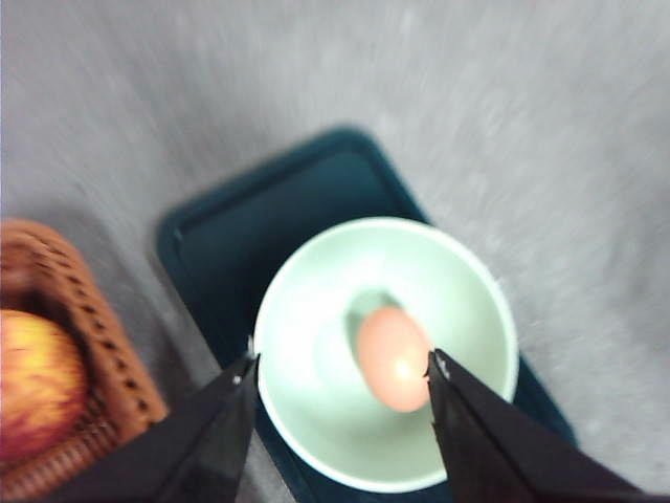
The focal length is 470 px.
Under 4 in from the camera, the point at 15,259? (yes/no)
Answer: no
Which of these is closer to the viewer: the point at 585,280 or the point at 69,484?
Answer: point at 69,484
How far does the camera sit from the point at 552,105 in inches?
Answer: 14.5
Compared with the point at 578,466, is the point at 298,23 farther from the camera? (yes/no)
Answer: yes
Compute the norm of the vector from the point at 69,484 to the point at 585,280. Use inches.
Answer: 13.1
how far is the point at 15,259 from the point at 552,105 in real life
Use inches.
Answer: 14.4
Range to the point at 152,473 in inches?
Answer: 3.0
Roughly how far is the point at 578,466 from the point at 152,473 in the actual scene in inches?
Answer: 2.7
